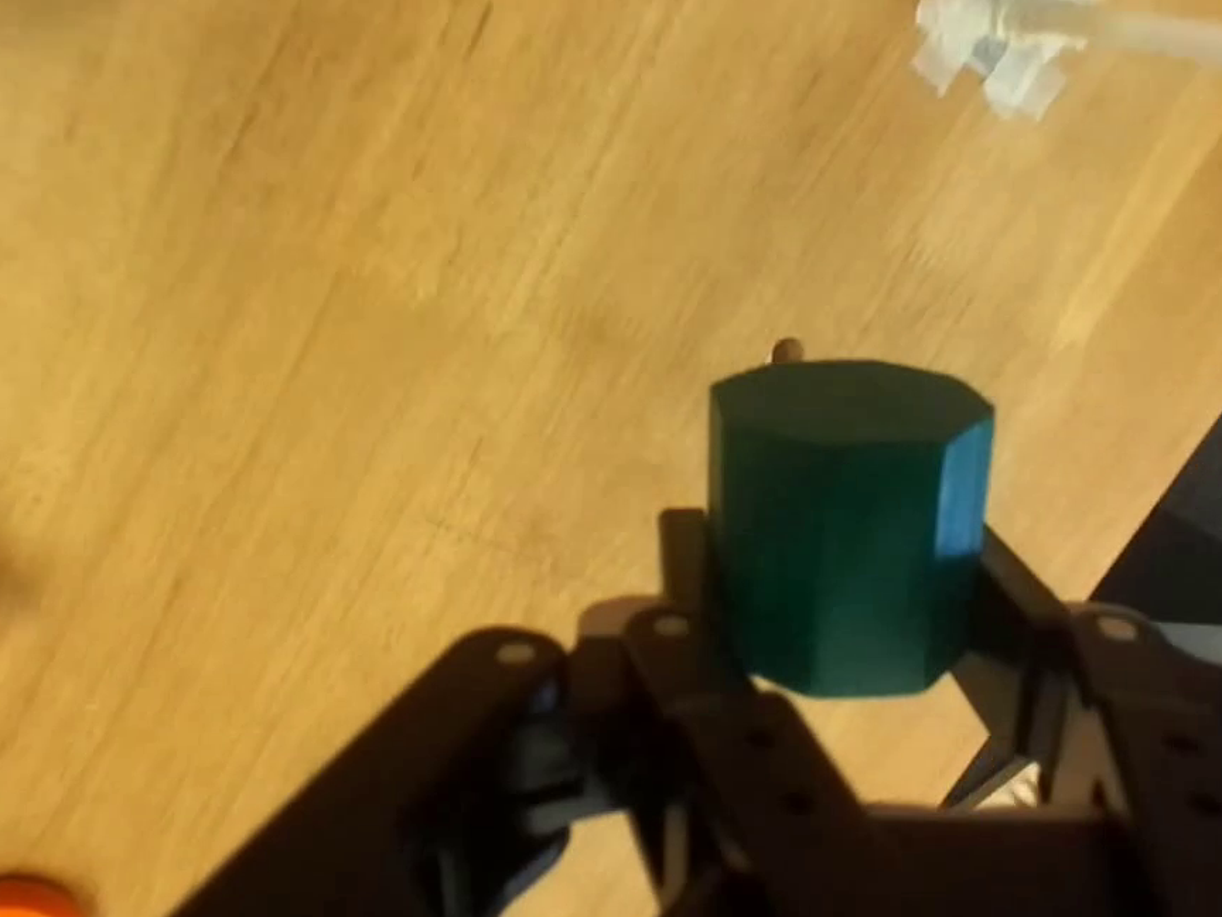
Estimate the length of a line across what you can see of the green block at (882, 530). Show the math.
True size ≈ 3.7 cm
Endpoints: (710, 524), (984, 534)
Apparent size = √((984 - 710)² + (534 - 524)²) = 274 px
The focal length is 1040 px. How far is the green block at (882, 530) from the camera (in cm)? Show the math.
Distance = focal length × true size / apparent size = 1040 × 3.7 / 274 = 14.0 cm
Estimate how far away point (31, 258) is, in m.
0.212
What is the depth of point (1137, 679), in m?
0.114
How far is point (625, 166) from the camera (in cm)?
24.2
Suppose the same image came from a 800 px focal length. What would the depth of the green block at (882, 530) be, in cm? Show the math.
Distance = focal length × true size / apparent size = 800 × 3.7 / 274 = 10.8 cm
